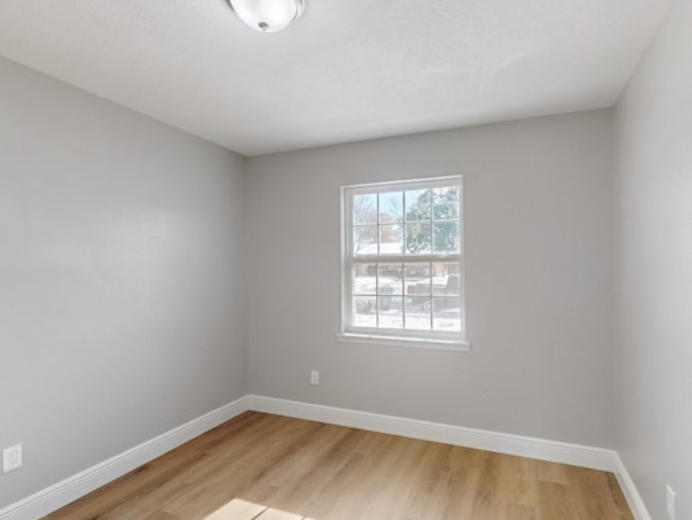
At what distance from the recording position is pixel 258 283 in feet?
11.8

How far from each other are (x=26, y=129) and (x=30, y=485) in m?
1.91

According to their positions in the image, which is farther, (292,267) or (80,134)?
(292,267)

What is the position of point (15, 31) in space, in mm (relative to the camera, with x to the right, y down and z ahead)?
(-1504, -1044, 1837)

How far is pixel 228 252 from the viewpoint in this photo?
3460 millimetres

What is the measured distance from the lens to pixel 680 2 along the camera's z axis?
134 cm

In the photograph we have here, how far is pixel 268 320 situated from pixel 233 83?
6.83 ft

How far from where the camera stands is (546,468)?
2.36 metres

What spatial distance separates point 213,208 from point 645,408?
3.31 metres

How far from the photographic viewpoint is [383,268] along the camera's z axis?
3170 mm

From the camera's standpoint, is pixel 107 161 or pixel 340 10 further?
pixel 107 161

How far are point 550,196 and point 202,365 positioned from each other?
3032mm

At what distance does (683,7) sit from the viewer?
1.32m

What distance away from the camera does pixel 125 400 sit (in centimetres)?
258

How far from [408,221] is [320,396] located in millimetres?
1729

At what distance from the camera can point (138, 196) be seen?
2.70m

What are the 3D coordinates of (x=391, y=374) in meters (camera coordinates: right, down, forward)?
(0.39, 0.95, 3.01)

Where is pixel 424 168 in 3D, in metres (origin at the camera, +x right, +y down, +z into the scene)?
(0.64, -0.73, 2.91)

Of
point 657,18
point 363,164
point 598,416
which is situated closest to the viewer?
point 657,18

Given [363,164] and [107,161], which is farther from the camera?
[363,164]

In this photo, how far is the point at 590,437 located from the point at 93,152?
3.74 m

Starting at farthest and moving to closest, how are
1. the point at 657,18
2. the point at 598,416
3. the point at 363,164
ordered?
1. the point at 363,164
2. the point at 598,416
3. the point at 657,18

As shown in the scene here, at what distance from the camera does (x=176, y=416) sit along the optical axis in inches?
115
